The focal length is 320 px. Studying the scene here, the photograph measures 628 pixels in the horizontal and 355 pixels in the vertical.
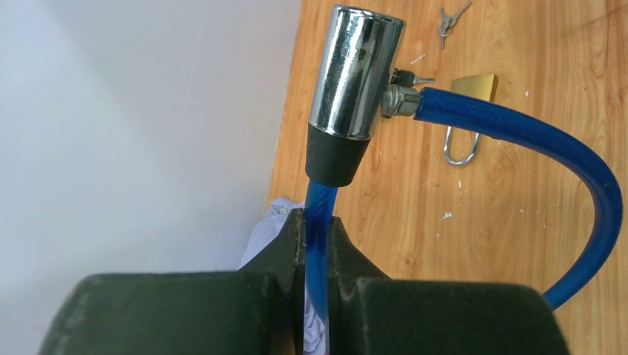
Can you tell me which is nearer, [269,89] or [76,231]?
[76,231]

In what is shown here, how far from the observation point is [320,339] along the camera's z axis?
1.678 feet

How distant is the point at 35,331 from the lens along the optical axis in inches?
20.34

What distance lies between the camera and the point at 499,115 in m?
0.122

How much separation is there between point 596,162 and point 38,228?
70.9 cm

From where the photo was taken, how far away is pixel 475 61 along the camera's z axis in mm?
421

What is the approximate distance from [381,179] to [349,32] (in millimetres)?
426

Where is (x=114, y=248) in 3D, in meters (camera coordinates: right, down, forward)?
(-0.381, 0.125, 0.588)

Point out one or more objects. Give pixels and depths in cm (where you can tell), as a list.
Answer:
- brass padlock [474, 84]: 39.8 cm
- chrome cylinder [355, 74]: 9.9 cm
- looped blue cable [518, 133]

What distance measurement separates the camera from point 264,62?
0.805m

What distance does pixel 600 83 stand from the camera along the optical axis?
0.308 meters

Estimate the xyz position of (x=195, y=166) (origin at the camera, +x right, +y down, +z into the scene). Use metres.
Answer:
(-0.267, -0.032, 0.687)

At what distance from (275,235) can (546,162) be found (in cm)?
45.8

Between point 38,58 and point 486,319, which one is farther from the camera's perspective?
point 38,58

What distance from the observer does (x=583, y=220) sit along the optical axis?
0.971ft

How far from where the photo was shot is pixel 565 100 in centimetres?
32.8

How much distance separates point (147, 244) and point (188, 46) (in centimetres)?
42.5

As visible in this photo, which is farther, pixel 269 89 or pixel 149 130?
pixel 269 89
